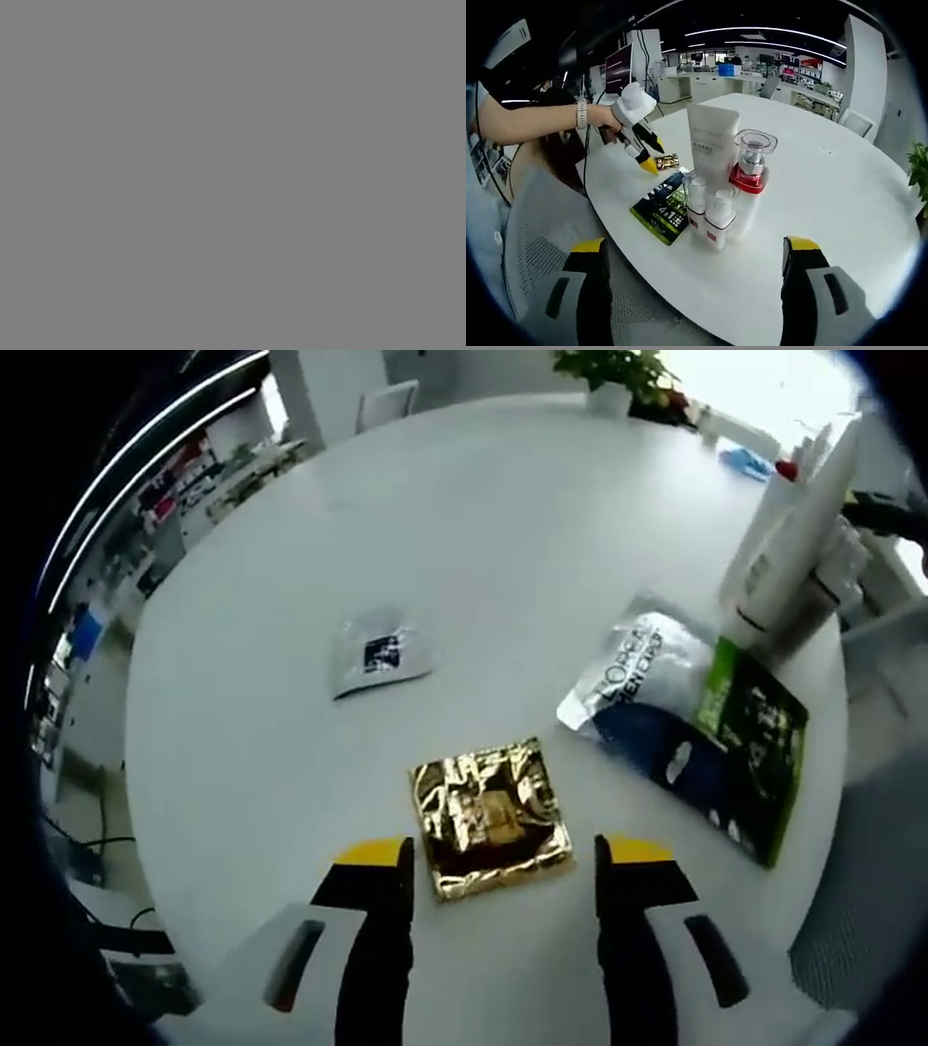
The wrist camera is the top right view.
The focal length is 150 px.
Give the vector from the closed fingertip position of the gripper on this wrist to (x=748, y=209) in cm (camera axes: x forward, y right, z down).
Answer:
(2.6, 4.5, -1.6)

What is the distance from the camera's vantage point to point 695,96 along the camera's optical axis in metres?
2.801

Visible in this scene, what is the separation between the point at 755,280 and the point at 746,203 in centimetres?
12.1

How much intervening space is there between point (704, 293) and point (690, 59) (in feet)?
19.439

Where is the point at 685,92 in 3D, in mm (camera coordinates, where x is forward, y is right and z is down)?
(3357, -259, -1988)

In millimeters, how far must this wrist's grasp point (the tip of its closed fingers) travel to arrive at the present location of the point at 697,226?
66

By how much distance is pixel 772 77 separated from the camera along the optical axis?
1572 mm

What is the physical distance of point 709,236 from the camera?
0.177m

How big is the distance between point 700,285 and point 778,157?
0.351 meters

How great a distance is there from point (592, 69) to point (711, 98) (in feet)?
12.921

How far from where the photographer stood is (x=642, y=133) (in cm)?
34.4

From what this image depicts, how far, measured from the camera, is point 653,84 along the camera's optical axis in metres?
3.121

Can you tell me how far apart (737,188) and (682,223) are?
0.138m

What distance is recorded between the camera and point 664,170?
1.173 feet

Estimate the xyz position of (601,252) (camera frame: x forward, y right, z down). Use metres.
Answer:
(0.075, -0.061, 0.052)

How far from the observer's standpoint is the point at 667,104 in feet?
10.626

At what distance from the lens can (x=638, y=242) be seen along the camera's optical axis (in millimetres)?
219

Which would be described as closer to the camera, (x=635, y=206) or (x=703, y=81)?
(x=635, y=206)

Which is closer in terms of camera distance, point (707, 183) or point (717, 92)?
point (707, 183)

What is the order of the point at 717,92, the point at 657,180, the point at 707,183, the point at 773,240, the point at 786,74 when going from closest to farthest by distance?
the point at 707,183
the point at 773,240
the point at 657,180
the point at 717,92
the point at 786,74

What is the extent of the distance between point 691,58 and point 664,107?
9.733 feet

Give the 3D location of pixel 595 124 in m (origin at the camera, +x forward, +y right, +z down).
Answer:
(0.257, -0.209, -0.100)

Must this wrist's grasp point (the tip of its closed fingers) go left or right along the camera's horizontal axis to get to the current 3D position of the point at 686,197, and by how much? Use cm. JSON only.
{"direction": "left", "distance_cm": 2.1}

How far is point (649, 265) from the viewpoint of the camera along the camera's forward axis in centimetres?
18.8

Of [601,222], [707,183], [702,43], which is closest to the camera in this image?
[707,183]

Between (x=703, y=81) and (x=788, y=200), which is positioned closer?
(x=788, y=200)

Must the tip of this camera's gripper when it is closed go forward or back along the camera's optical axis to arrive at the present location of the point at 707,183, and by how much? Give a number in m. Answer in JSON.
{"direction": "forward", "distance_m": 0.025}
